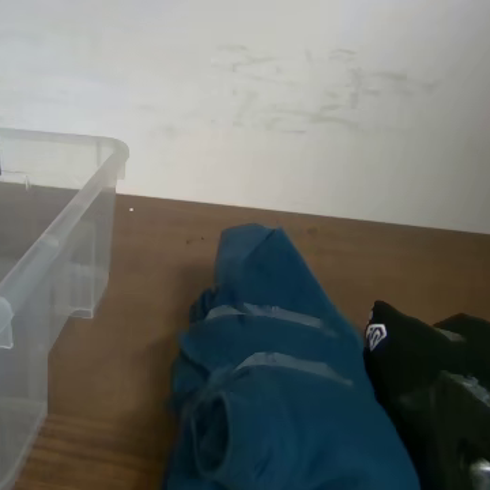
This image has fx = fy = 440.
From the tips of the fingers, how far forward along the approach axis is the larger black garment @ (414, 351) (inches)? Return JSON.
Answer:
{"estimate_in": 6.8}
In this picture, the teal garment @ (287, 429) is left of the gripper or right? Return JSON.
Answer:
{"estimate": "right"}
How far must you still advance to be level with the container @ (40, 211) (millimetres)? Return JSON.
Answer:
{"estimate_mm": 333}
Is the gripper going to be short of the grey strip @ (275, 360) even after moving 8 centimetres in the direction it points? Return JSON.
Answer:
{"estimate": true}
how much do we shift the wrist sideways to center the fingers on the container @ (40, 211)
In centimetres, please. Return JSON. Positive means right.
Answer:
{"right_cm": -14.4}
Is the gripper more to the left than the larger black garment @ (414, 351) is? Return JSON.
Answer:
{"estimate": true}
